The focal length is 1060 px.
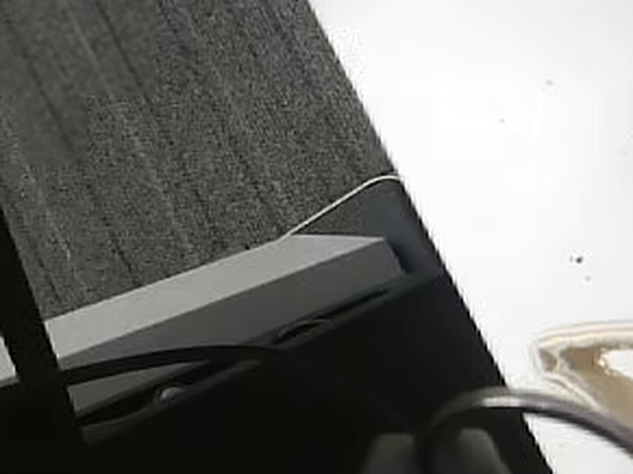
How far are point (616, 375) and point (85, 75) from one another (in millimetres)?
1202

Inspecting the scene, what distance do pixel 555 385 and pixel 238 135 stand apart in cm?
102.7

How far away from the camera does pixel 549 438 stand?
0.255 m

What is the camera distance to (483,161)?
10.55 inches

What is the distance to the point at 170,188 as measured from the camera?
1303mm

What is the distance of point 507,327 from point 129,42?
114.2 cm

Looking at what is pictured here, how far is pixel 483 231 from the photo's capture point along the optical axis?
10.50 inches

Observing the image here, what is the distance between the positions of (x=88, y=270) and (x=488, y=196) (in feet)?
3.720

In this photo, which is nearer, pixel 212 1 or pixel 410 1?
pixel 410 1

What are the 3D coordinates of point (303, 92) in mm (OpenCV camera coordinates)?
(-13, -161, 1210)

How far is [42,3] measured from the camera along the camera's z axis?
1.409 meters

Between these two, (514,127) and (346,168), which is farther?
(346,168)

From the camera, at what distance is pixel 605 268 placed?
0.250 metres

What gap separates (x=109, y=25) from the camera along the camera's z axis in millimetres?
1357

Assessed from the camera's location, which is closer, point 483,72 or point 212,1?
point 483,72

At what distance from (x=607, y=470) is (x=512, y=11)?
0.116m

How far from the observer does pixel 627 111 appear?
250mm

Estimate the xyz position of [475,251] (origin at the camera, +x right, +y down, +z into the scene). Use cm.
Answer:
(4.0, 0.3, 26.7)

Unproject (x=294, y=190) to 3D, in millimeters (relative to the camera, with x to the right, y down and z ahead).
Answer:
(-24, -52, 1213)

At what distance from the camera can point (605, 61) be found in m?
0.253

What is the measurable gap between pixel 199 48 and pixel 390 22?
3.386 feet
